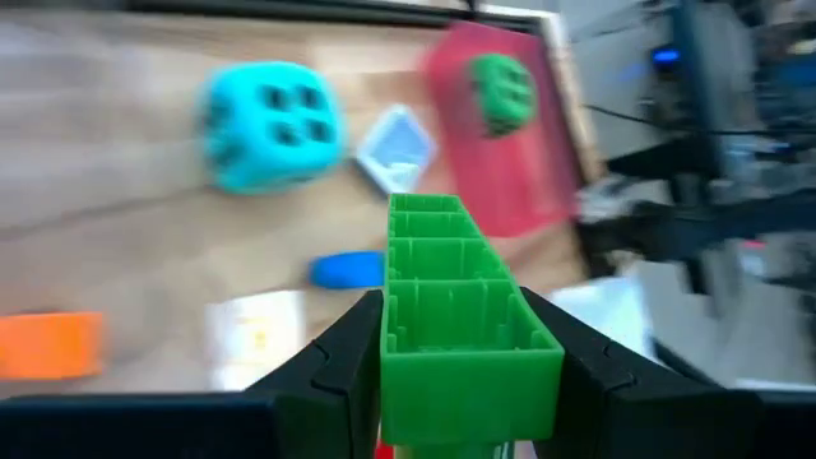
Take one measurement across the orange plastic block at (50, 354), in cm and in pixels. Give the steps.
True span ≈ 3.4 cm
Opposite edges: (50, 314), (50, 379)
Span in pixels = 379 − 314 = 65 px
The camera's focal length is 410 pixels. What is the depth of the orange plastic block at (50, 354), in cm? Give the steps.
Distance = focal length × true span ÷ span in pixels = 410 × 3.4 ÷ 65 = 21.4 cm
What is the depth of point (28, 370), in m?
0.223
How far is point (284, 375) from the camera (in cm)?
6.3
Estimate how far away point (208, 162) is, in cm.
32.3
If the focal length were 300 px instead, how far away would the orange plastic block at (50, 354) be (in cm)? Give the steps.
Distance = focal length × true span ÷ span in pixels = 300 × 3.4 ÷ 65 = 15.7 cm
